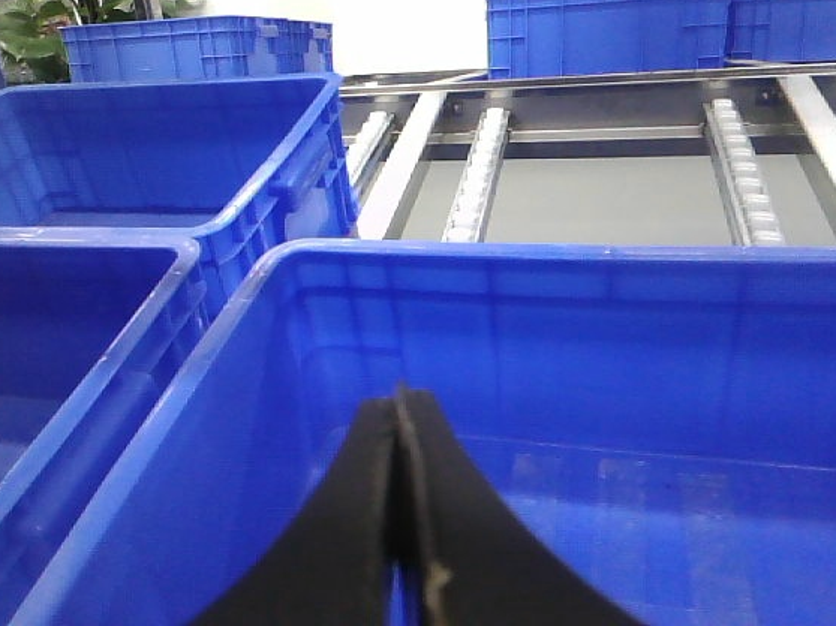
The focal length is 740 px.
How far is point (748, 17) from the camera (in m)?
1.616
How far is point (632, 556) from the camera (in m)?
0.440
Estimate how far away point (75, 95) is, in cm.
84.4
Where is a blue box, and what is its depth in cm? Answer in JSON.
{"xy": [45, 345], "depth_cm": 58.5}
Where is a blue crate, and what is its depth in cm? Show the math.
Position in the image: (637, 26)
Opposite edges: (488, 33), (725, 21)
Apparent size = √((725 − 488)² + (33 − 21)²) = 237 px
Real size ≈ 42.0 cm
Depth = focal length × real size ÷ apparent size = 740 × 42.0 ÷ 237 = 131.1 cm
